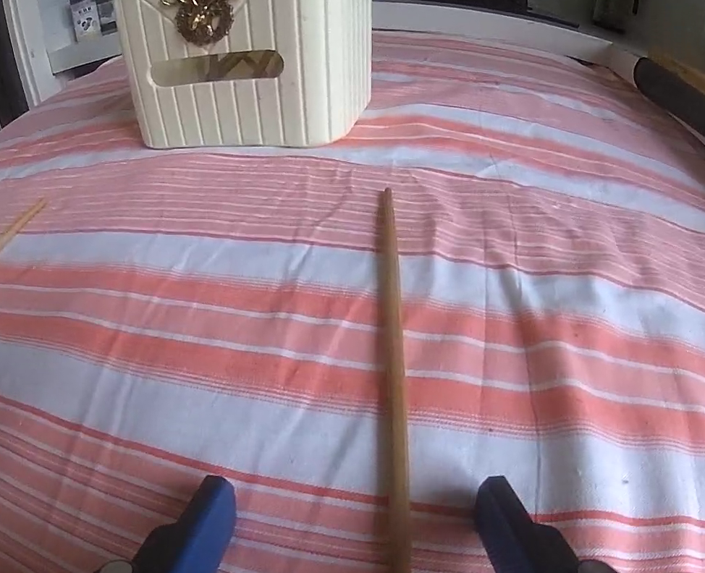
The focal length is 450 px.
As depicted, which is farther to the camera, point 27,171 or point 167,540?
point 27,171

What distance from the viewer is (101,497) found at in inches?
4.31

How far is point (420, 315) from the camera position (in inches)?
6.58

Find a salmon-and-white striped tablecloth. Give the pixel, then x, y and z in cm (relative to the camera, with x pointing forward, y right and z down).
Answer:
(578, 327), at (16.0, 9.0, 1.3)

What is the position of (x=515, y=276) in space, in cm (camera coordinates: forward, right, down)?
(18.4, 7.0, -0.6)

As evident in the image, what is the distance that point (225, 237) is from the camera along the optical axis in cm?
20.7

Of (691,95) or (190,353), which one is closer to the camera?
(190,353)

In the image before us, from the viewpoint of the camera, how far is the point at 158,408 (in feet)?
0.443

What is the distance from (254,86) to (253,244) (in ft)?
0.401

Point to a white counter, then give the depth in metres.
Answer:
(476, 19), 0.598 metres

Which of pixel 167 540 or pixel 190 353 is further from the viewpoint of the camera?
pixel 190 353

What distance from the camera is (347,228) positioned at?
20.9 cm

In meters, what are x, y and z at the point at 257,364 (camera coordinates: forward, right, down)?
(0.149, -0.033, 0.027)

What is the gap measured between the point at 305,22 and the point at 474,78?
0.253 meters

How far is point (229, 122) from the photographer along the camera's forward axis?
27.7cm

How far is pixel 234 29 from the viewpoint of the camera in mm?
231

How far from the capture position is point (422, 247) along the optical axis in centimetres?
19.8

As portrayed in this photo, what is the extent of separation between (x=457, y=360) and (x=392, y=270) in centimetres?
5.2

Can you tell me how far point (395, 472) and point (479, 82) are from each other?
403mm
